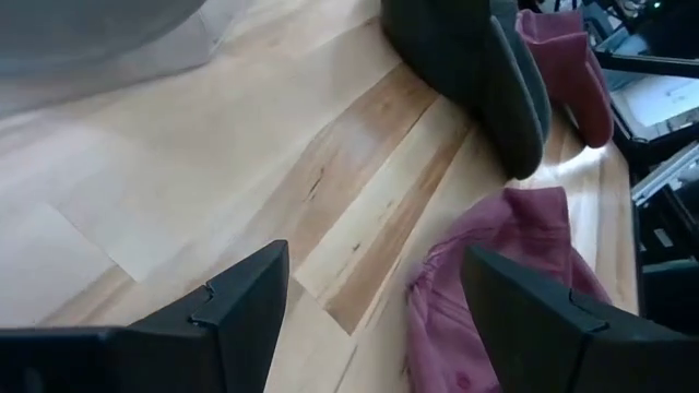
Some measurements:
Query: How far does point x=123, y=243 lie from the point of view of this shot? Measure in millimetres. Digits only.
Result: 131
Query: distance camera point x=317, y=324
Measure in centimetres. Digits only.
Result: 16.7
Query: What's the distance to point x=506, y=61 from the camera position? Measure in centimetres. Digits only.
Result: 24.7
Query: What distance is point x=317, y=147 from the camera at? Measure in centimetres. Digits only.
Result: 20.7
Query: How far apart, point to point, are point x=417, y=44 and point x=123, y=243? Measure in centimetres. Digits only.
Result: 24.0
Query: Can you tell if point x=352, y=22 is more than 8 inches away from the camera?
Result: yes
